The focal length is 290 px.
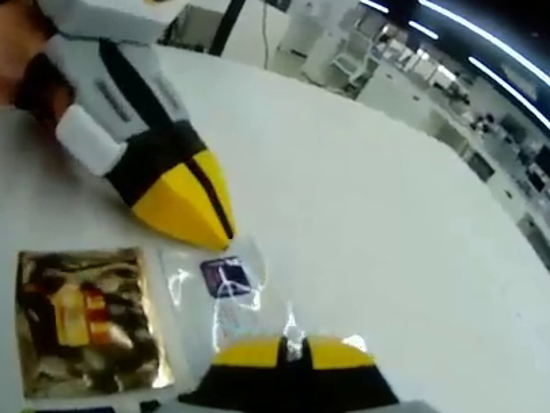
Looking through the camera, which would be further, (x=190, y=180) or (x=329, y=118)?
(x=329, y=118)

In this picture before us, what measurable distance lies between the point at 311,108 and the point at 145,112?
0.918ft

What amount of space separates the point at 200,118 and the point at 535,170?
5.343m

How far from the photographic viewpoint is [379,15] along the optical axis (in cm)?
432.8

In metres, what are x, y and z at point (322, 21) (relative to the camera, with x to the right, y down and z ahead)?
(0.697, -2.937, 3.787)

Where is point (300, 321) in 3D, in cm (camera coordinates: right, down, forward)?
(1.3, 6.0, 14.2)

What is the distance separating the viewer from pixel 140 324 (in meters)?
0.103

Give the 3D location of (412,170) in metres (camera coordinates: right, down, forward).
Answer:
(0.210, -0.057, 0.403)

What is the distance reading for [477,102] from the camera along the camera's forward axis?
4078mm

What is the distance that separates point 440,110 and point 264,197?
2604 mm

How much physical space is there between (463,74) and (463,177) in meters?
5.208

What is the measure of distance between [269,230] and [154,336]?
0.319ft

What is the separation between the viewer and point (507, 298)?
0.954 ft

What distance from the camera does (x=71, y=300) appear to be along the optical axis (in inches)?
3.61

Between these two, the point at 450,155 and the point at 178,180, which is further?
the point at 450,155

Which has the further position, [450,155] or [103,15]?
[450,155]

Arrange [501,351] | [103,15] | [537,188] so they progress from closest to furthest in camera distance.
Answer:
[103,15] < [501,351] < [537,188]

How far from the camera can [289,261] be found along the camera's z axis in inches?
6.60

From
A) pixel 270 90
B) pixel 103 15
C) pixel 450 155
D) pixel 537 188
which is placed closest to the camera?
pixel 103 15

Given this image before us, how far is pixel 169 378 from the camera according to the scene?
0.305ft

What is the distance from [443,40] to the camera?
13.143 feet

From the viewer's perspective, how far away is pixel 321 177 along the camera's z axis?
25.3cm

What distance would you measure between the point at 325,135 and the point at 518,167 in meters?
5.301
